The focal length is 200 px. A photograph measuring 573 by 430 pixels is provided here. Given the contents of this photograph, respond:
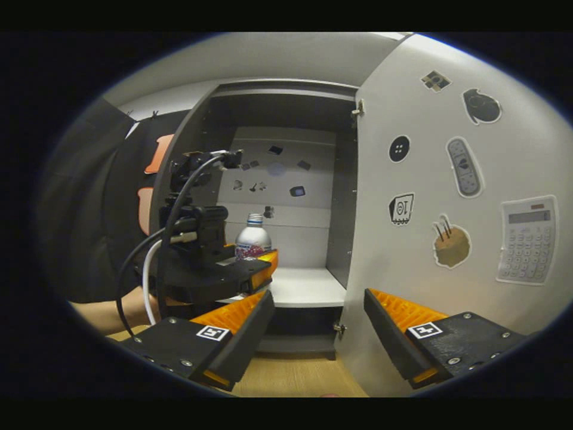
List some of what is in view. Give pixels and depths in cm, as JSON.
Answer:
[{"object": "cabinet door", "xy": [470, 197], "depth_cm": 7.7}]

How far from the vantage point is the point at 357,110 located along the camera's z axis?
0.281 metres

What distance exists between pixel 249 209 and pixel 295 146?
0.815ft

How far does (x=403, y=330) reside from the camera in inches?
2.68

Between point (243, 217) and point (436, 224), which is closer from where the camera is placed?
point (436, 224)

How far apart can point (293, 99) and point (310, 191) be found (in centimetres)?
28.6

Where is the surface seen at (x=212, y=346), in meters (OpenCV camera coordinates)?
(-0.036, 0.064, 0.059)

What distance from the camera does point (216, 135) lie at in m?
0.408

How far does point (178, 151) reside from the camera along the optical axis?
27.1cm

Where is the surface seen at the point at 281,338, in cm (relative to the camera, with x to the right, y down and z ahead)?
(-2.8, 35.8, 39.3)

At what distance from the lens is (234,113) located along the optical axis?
41.9 cm

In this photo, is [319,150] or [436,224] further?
[319,150]

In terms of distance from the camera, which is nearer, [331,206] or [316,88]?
[316,88]

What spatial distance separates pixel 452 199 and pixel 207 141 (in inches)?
17.43

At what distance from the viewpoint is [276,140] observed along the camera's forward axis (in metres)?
0.531

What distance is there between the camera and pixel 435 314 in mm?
72

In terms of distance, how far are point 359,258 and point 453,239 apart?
172mm

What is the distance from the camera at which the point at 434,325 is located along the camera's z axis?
54 millimetres
